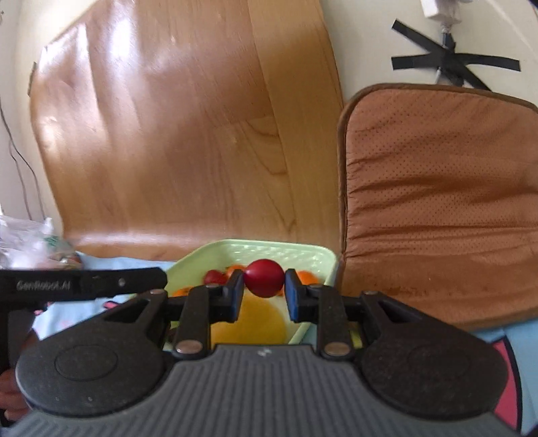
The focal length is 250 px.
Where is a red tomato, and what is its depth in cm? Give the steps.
Location: (264, 275)
Opposite edges: (255, 294), (272, 260)
Apparent span = √((272 - 255)² + (294 - 260)²) = 38 px
Real span ≈ 2.2 cm
Distance = focal length · real span / apparent span = 250 · 2.2 / 38 = 14.5 cm
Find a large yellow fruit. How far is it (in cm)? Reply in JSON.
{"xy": [260, 323], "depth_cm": 17.0}
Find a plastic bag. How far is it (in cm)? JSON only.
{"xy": [49, 251], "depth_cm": 37.2}
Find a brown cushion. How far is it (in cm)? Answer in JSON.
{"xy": [439, 175], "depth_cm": 26.0}
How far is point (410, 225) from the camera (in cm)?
29.4
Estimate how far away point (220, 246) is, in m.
0.326
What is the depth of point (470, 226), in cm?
26.3
